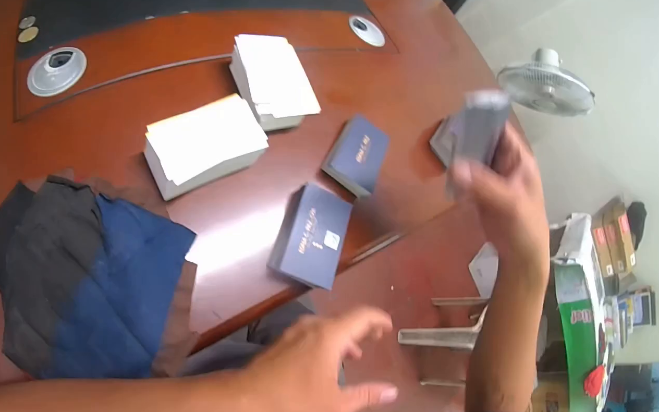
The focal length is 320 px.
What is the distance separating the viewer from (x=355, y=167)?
0.333 metres

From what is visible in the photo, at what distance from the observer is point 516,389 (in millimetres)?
270

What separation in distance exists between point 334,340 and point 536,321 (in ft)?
0.716

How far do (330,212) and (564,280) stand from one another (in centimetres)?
123.5

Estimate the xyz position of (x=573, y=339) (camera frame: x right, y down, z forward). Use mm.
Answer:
(1113, 527, 1026)

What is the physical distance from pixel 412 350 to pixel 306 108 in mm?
1266

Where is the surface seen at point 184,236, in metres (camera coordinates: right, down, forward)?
(-0.119, 0.022, 0.245)

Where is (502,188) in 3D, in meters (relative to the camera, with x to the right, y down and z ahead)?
(0.139, -0.019, 0.230)

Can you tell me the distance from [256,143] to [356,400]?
0.728 ft

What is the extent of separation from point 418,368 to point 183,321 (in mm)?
1310

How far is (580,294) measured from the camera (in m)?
0.973

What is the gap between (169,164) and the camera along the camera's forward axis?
0.704 feet

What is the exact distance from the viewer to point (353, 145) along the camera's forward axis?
34.5cm

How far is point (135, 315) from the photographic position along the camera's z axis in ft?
0.643

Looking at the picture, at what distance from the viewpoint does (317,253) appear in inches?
11.09

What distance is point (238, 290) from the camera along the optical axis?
0.357m

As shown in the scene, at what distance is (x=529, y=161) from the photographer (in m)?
0.247
